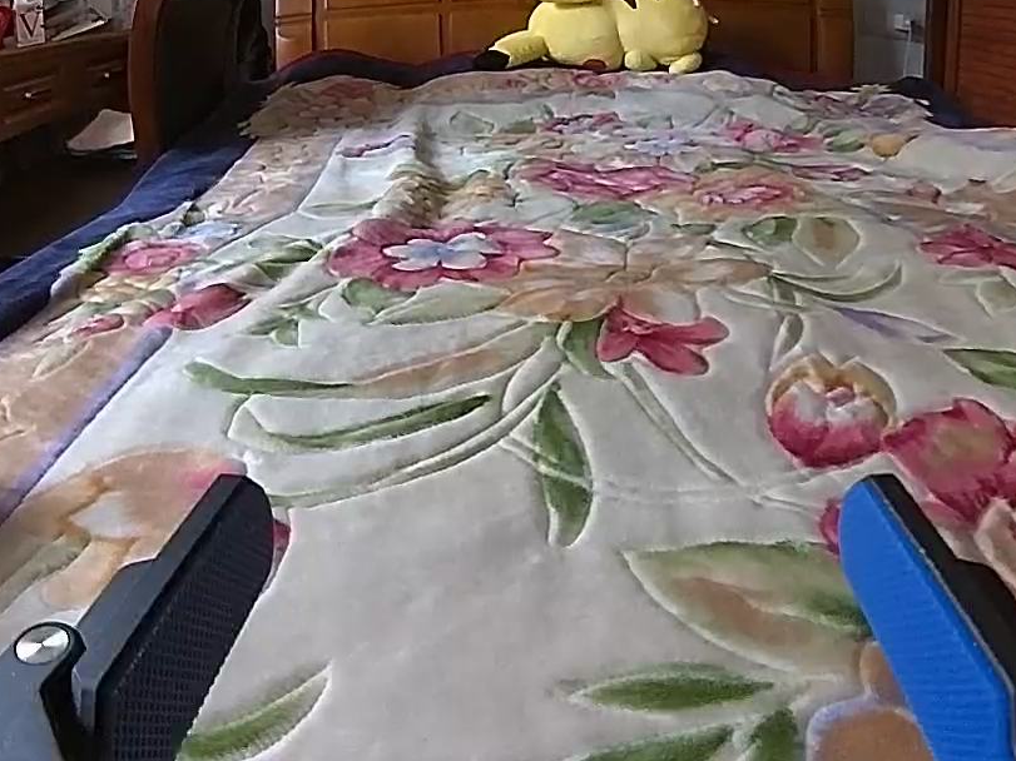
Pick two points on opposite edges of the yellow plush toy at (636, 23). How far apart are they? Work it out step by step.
True size ≈ 38.9 cm
Edge pixels: (530, 18), (708, 28)
Size in the image = √((708 - 530)² + (28 - 18)²) = 178 px
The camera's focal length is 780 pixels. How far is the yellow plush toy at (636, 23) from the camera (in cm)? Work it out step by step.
Depth = focal length × true size / size in the image = 780 × 38.9 / 178 = 170.5 cm
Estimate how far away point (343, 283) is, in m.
0.621
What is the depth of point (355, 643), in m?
0.280
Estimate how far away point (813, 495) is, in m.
0.382
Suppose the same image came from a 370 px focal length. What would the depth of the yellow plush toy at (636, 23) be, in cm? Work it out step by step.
Depth = focal length × true size / size in the image = 370 × 38.9 / 178 = 80.9 cm
